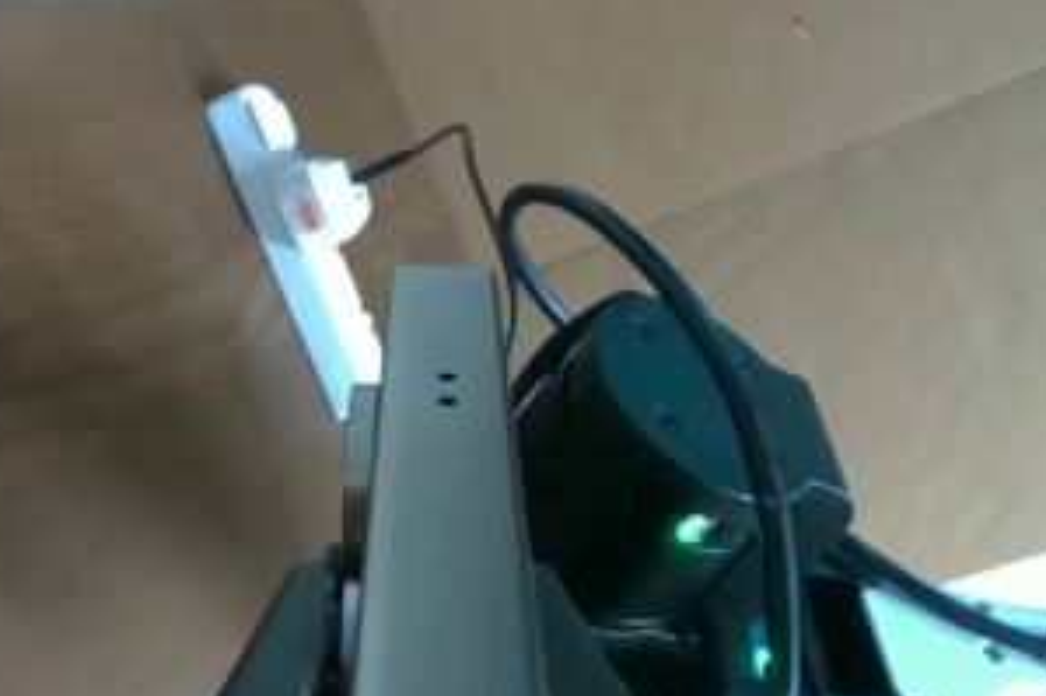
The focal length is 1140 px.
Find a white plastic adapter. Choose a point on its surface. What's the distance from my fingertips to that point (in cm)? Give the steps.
Where the fingertips would meet: pixel (449, 624), depth: about 9.5 cm
White plastic adapter: pixel (306, 204), depth: about 65.2 cm
Ahead = object depth - fingertip depth = 65.2 - 9.5 = 55.7 cm
Right of the fingertips: about -8.7 cm
Down from the fingertips: about -4.4 cm
Distance = sqrt(ahead^2 + right^2 + down^2) = sqrt(55.7^2 + (-8.7)^2 + (-4.4)^2) = 56.5 cm
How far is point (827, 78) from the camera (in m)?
0.99
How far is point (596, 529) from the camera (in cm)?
23.6
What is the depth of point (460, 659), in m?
0.07
